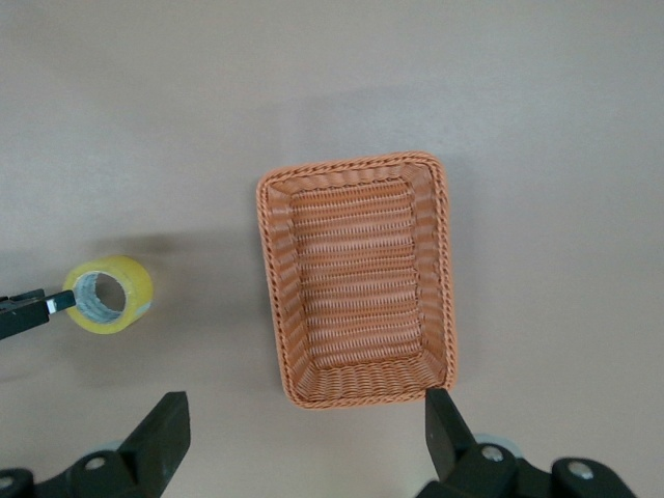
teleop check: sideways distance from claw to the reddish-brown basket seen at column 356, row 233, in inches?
1.8 inches to the right
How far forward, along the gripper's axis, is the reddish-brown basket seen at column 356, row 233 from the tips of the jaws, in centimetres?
42.7 centimetres
